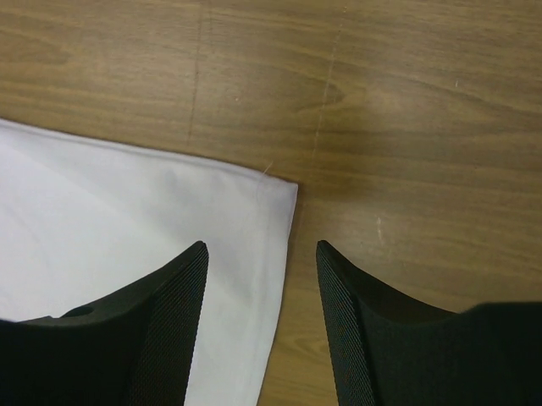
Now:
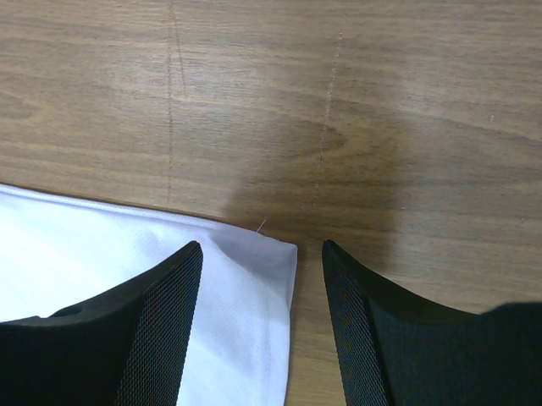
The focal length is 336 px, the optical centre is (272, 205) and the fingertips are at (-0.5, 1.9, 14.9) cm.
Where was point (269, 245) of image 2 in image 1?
[274, 184]
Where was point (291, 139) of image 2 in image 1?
[299, 93]
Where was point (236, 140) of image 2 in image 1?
[253, 93]
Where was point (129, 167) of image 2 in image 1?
[155, 112]
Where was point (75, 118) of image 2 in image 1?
[108, 67]
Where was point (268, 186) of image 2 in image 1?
[276, 133]
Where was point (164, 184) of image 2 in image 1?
[186, 129]
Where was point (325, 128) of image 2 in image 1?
[328, 85]
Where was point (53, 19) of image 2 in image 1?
out of view
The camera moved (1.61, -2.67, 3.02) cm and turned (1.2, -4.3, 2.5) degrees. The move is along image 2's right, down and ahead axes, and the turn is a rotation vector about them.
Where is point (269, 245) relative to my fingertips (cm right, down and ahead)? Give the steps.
Same point in image 1: (274, 184)
Lens distortion: small
With the camera's turn undone = (274, 184) rotated by (-1.2, 4.3, -2.5) degrees = (298, 190)
Disparity in y = 190 - 245 = -55 px
Pixels from centre = 190 - 205 = -15 px
Depth = (focal length * move down - pixels from centre * move ahead) / disparity = (336 * (-2.67) - (-15) * 3.02) / (-55) = (-897.12 - (-45.3)) / (-55) = -851.82 / (-55) = 15.5 cm
Right of the camera = (x - centre x) * depth / focal length = (269 - 272) * 15.5 / 336 = -0.1 cm
Down from the camera = (y - centre y) * depth / focal length = (245 - 205) * 15.5 / 336 = 1.8 cm
Offset = (right, down, depth) - fingertips = (-0.1, 1.8, 15.5) - (-0.5, 1.9, 14.9) = (0.4, -0.1, 0.6) cm
Between the fingers? yes
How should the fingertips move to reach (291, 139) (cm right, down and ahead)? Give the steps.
Same point in image 1: (299, 93)
Lens distortion: small
With the camera's turn undone = (299, 93) rotated by (-1.2, 4.3, -2.5) degrees = (320, 98)
Disparity in y = 98 - 139 = -41 px
Pixels from centre = 98 - 205 = -107 px
Depth = (focal length * move down - pixels from centre * move ahead) / disparity = (336 * (-2.67) - (-107) * 3.02) / (-41) = (-897.12 - (-323.14)) / (-41) = -573.98 / (-41) = 14.0 cm
Right of the camera = (x - centre x) * depth / focal length = (291 - 272) * 14.0 / 336 = 0.8 cm
Down from the camera = (y - centre y) * depth / focal length = (139 - 205) * 14.0 / 336 = -2.8 cm
Offset = (right, down, depth) - fingertips = (0.8, -2.8, 14.0) - (-0.5, 1.9, 14.9) = (1.3, -4.7, -0.9) cm
Between the fingers? no
